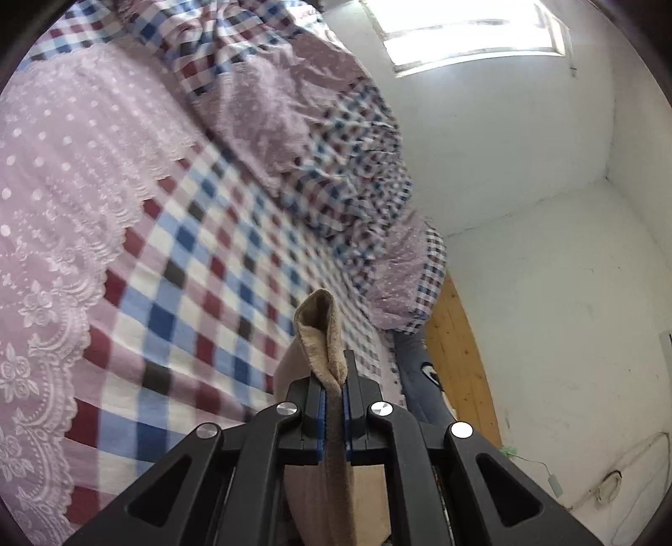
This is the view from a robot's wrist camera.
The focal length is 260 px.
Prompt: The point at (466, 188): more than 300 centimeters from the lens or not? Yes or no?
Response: No.

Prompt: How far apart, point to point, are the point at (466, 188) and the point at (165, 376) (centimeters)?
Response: 169.7 centimeters.

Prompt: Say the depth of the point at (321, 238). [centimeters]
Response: 64.1 centimeters.

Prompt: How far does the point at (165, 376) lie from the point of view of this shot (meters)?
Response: 0.148 meters.

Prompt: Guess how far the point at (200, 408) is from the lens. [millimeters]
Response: 163 millimeters.

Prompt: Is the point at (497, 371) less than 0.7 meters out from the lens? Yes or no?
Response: No.

